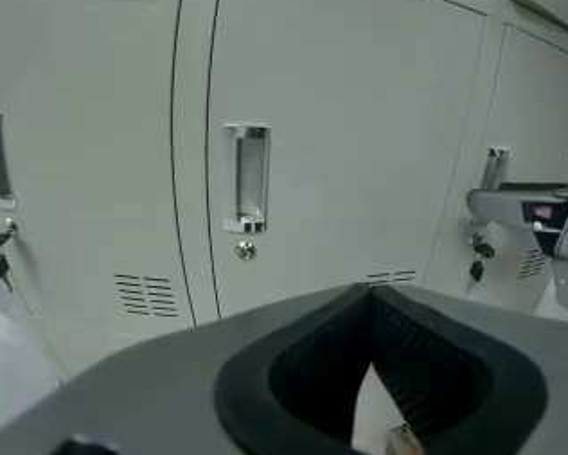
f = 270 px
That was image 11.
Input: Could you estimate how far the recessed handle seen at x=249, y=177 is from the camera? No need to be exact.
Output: 10 in
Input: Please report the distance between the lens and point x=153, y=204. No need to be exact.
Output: 11 in
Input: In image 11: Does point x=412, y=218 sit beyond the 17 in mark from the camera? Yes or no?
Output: no
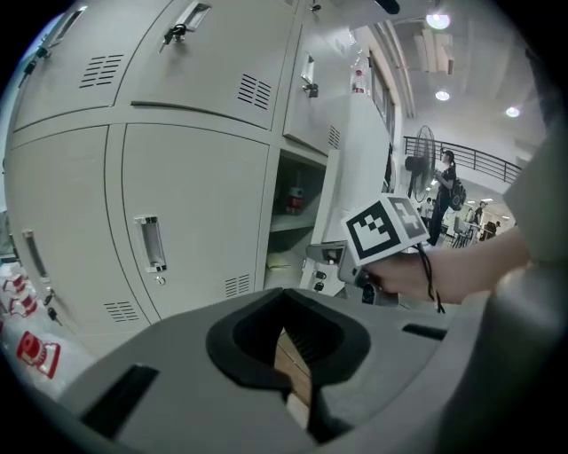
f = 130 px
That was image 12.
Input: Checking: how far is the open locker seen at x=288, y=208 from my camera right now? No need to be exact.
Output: 23 in
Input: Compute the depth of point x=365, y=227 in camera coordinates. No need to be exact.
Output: 6 in
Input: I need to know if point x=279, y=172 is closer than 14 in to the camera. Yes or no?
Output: no
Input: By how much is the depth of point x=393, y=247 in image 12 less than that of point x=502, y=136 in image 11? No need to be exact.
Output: 5 in
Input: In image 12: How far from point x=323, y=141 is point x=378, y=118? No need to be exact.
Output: 18 in
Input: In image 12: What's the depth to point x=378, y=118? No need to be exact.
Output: 18 in
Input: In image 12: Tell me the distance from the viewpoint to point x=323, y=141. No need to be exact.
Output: 14 in
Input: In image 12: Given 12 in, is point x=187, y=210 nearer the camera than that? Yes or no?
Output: yes
